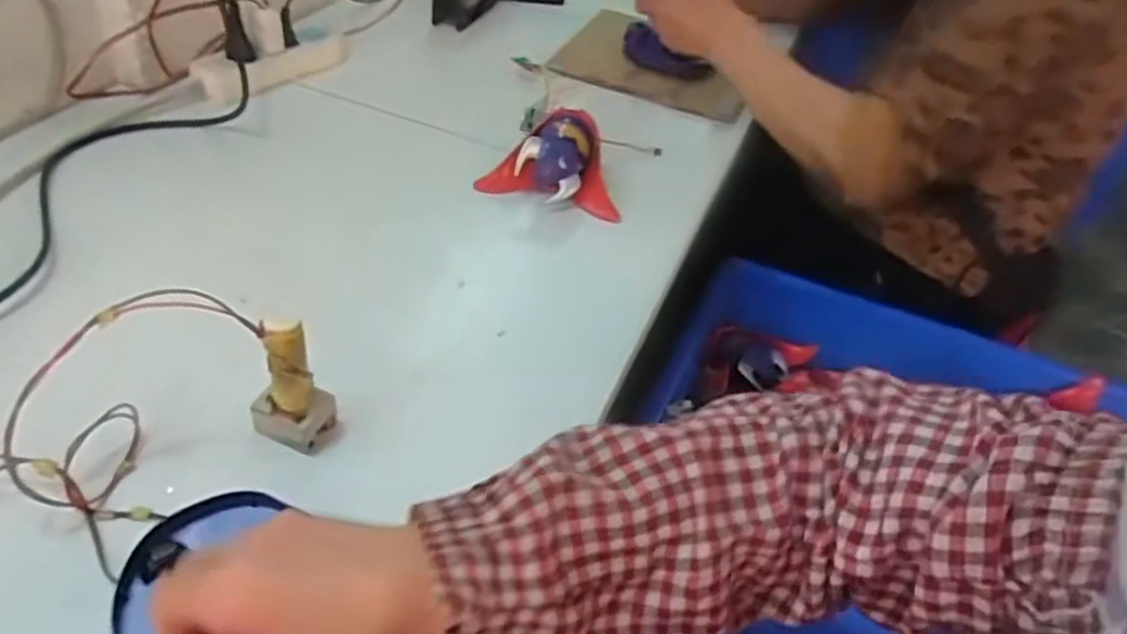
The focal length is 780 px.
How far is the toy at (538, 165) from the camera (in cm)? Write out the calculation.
Edges: (473, 185), (607, 186)
Physical size: about 12.3 cm
Size in pixels = sqrt((607 - 473)^2 + (186 - 185)^2) = 134 px
Depth = focal length * physical size / size in pixels = 780 * 12.3 / 134 = 71.6 cm
